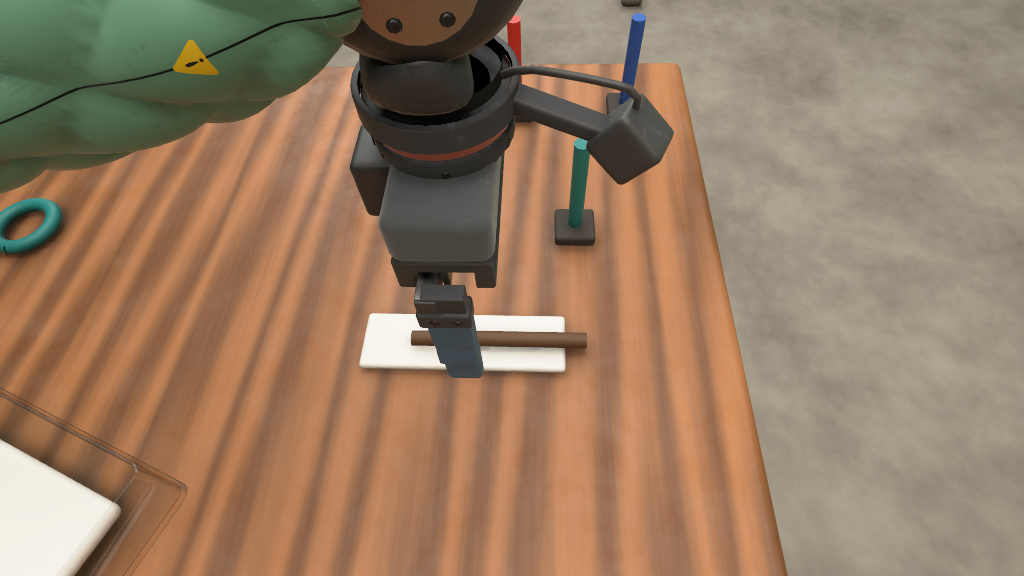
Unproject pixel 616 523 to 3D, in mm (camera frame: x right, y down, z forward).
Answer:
(86, 194, 447)

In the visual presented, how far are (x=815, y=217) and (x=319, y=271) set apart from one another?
141.5cm

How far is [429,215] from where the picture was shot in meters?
0.221

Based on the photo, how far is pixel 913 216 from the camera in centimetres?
150.5

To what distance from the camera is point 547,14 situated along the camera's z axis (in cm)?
209.0

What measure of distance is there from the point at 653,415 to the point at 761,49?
1.885m

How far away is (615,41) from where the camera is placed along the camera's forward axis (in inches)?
78.05

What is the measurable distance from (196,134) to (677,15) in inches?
74.29

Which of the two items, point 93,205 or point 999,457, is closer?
point 93,205

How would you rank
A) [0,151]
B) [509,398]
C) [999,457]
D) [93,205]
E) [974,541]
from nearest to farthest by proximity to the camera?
1. [0,151]
2. [509,398]
3. [93,205]
4. [974,541]
5. [999,457]

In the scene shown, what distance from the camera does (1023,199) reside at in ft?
4.996

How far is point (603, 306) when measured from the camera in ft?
1.828

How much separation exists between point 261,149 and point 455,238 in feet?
1.920

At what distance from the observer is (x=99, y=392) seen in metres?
0.526

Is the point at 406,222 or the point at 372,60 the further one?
the point at 406,222

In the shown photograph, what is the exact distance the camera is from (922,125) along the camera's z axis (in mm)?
1694

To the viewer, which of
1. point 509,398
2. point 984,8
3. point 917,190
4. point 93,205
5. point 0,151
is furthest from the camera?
point 984,8

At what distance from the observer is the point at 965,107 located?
5.677 feet

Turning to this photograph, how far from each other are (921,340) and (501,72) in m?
1.487

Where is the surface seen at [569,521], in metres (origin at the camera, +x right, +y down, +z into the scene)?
(0.048, 0.193, 0.449)

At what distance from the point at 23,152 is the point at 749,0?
2439 millimetres

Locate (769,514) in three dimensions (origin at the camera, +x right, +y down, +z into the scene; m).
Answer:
(0.212, 0.187, 0.447)
